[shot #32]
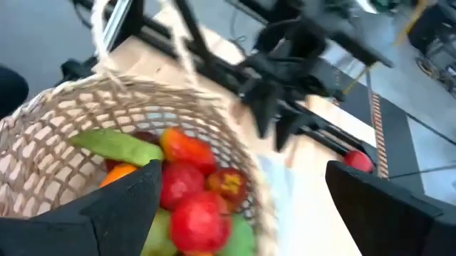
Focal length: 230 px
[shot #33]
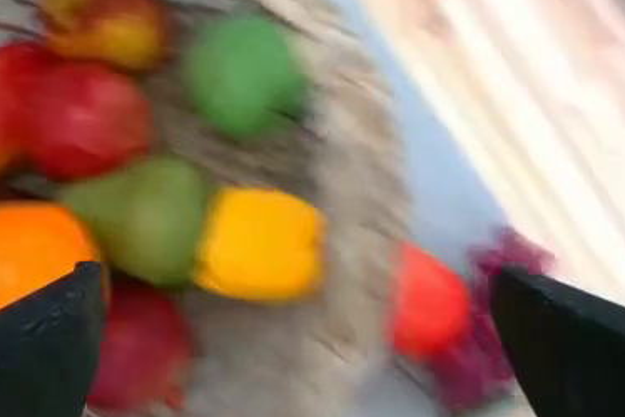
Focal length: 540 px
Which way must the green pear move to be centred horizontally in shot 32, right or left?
Right.
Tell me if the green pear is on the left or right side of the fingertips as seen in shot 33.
Left.
